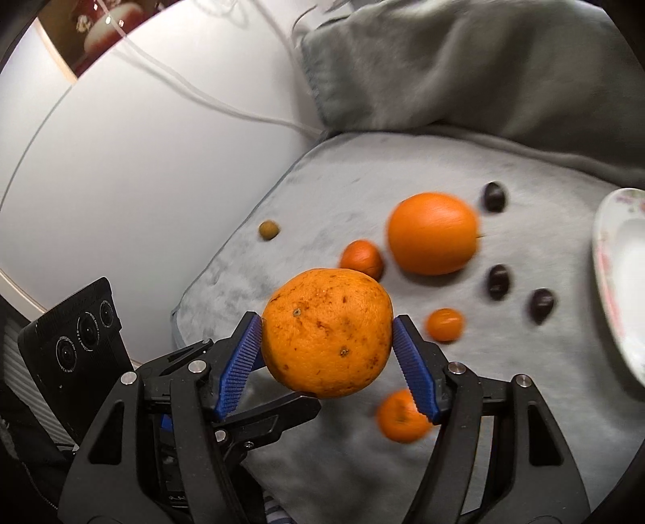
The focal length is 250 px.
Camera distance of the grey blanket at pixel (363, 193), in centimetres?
29.3 cm

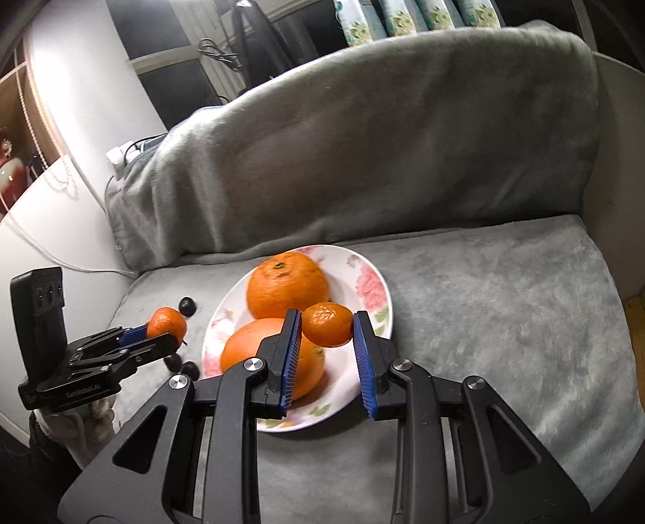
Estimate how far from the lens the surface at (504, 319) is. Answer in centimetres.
14.6 cm

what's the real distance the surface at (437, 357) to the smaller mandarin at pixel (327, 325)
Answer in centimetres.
9.4 cm

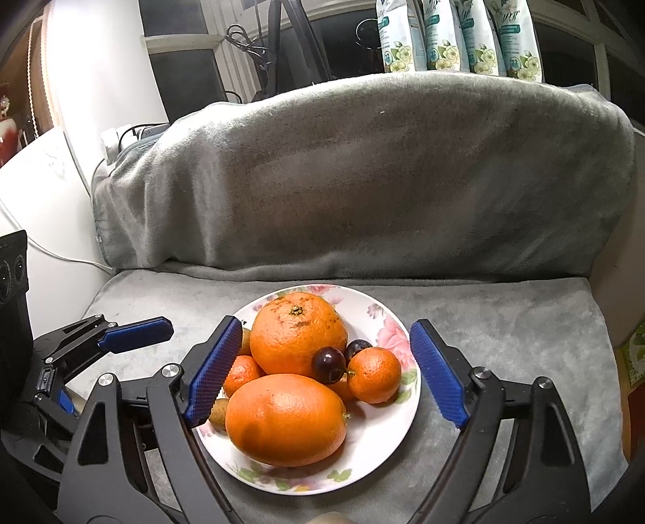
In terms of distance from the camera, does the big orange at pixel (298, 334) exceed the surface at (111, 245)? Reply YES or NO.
NO

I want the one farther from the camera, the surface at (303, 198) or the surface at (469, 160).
the surface at (303, 198)

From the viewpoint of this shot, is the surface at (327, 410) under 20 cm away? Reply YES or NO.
YES

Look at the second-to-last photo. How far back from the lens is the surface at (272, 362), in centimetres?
8.1 cm

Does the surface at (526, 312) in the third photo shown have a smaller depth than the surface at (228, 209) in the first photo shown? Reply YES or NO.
YES

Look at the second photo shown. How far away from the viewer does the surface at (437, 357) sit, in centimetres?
15.3 cm

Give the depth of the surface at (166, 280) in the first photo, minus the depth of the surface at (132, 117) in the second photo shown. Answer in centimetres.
-11.8 cm

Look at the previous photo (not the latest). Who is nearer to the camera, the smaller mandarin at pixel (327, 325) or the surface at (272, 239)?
the smaller mandarin at pixel (327, 325)

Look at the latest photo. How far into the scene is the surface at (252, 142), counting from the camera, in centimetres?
19.5 cm

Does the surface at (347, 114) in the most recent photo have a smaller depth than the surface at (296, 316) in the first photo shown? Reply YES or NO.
NO

